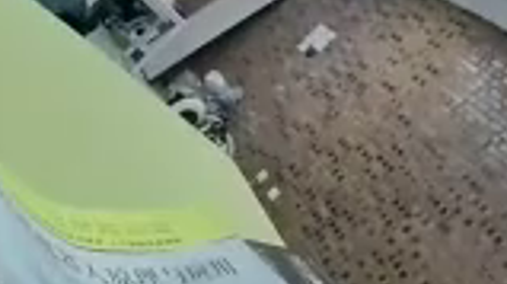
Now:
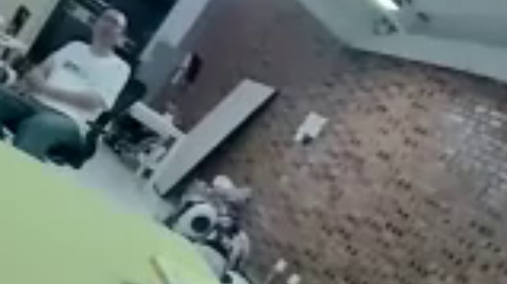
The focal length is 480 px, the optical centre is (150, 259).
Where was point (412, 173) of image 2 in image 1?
[414, 111]
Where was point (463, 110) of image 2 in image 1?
[480, 60]
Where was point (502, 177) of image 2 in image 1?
[504, 137]
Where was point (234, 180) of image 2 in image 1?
[227, 78]
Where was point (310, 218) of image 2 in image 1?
[301, 133]
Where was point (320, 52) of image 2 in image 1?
out of view
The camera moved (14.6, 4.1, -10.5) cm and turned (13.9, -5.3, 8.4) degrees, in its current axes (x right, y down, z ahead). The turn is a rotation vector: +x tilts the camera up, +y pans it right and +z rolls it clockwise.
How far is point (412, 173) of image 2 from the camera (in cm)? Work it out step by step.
Match in image 1: (414, 111)
Lens distortion: too large to triangulate
Estimated depth ≈ 321.6 cm
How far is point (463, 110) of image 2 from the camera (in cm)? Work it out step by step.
Match in image 1: (480, 60)
Lens distortion: too large to triangulate
Estimated depth ≈ 303.5 cm
